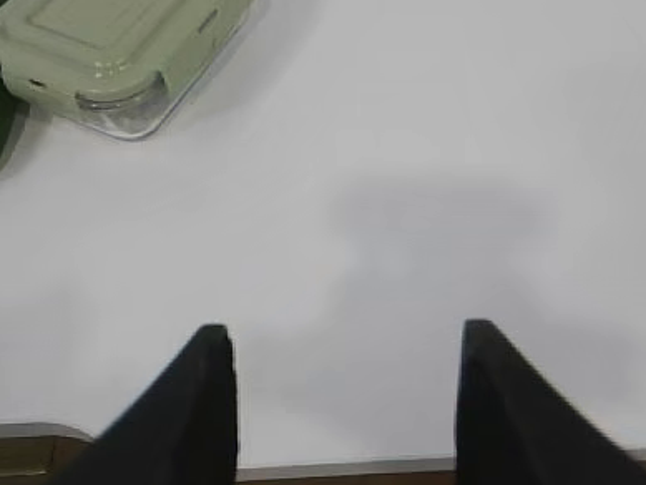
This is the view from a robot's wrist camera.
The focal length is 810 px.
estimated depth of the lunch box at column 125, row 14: 40.8 centimetres
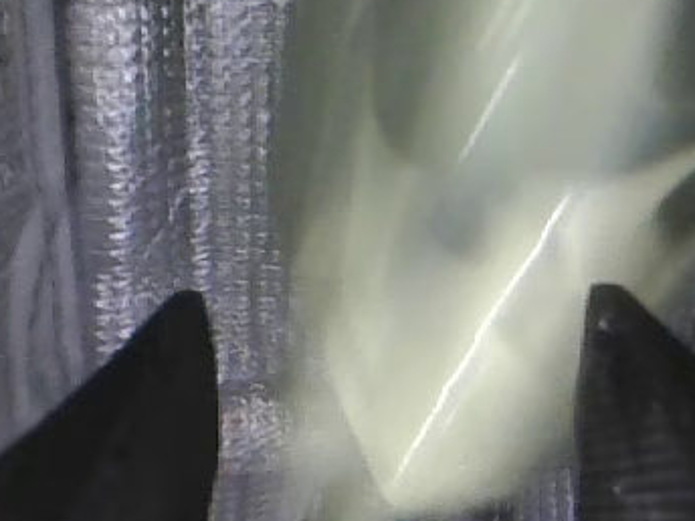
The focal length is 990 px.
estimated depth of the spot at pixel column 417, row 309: 20.2 centimetres
